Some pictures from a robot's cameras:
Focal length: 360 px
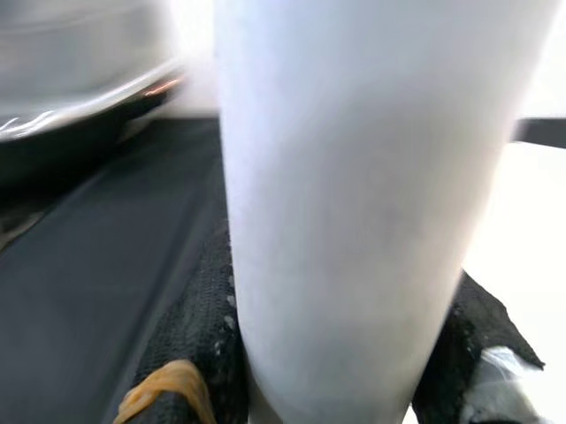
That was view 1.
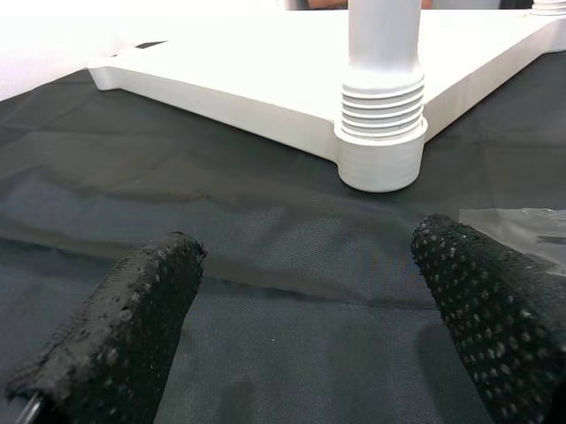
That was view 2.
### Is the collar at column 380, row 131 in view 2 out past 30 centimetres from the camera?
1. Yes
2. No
2

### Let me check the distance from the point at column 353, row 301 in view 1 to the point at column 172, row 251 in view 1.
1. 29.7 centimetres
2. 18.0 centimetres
1

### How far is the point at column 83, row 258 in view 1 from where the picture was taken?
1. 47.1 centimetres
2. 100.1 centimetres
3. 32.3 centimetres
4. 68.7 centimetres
3

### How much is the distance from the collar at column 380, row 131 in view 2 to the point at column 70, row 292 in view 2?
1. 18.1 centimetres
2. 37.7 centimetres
1

